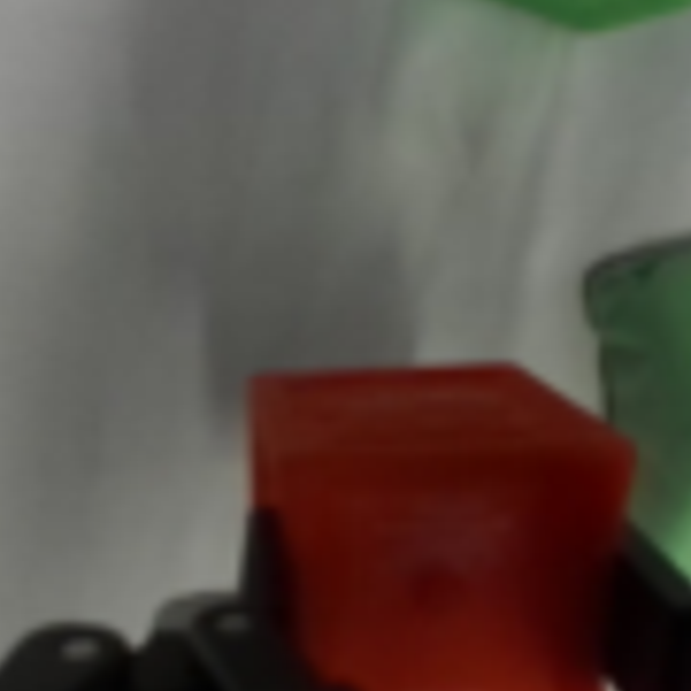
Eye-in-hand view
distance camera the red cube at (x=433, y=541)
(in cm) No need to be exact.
The red cube at (x=433, y=541) sits about 14 centimetres away.
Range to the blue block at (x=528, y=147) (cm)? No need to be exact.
I can't see the blue block here.
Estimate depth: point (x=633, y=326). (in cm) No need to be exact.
25 centimetres or so.
